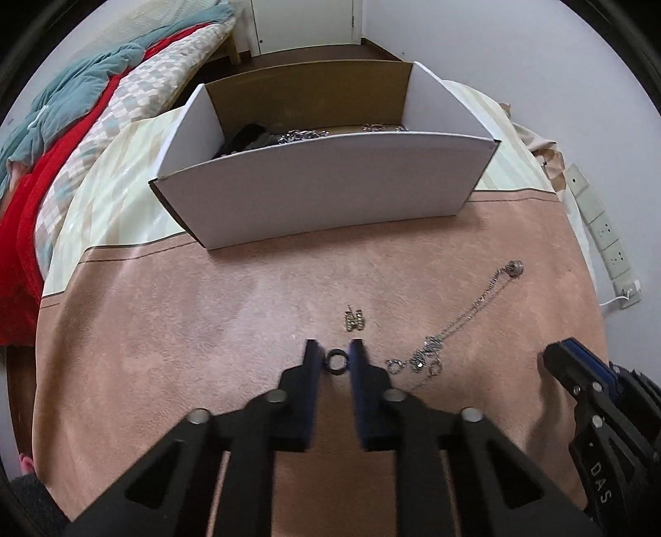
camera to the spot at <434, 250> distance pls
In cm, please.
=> Around 15.3 centimeters.
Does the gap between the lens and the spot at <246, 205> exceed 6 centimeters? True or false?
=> True
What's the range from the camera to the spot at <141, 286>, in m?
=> I'd estimate 0.145 meters.
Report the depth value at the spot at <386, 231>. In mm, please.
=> Close to 159 millimeters.
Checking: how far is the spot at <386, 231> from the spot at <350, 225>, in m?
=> Looks like 0.024 meters.
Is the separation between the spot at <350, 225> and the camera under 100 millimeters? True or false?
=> False
